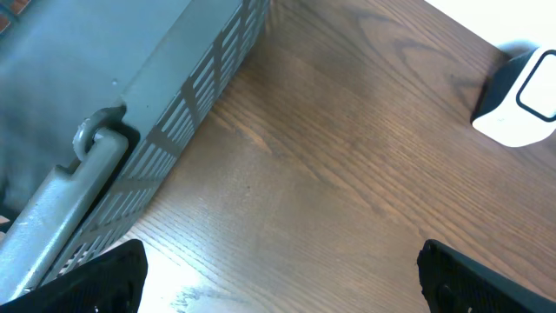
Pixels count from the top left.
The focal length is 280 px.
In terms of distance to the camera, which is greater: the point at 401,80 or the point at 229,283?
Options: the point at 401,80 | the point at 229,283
the point at 401,80
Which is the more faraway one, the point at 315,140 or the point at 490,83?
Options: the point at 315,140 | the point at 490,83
the point at 490,83
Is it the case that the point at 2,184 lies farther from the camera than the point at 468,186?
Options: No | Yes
No
